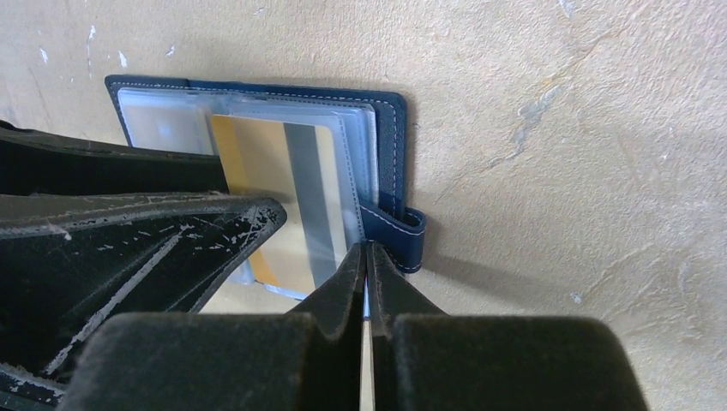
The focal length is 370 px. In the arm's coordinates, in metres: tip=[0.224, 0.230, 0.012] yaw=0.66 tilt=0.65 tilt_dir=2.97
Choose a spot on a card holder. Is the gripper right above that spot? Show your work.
Card holder: pixel (394, 223)
Where the gripper would land: (373, 242)
Gap right in the picture ≈ 0.013 m
Gap up in the picture ≈ 0.017 m
Picture right, in the arm's axes = (cos(yaw), sin(yaw)) = (cos(0.66), sin(0.66)) = (0.790, 0.613)
Picture up, in the arm's axes = (-sin(yaw), cos(yaw)) = (-0.613, 0.790)
Move = gap right · picture right + gap up · picture up = 0.013 · (0.790, 0.613) + 0.017 · (-0.613, 0.790) = (0.000, 0.021) m
Goal = tip + move = (0.224, 0.230) + (0.000, 0.021) = (0.224, 0.251) m
Length of the move = √(0.000² + 0.021²) = 0.021 m
Lined up (within 0.02 m)? 0.021 ≥ 0.02, so no
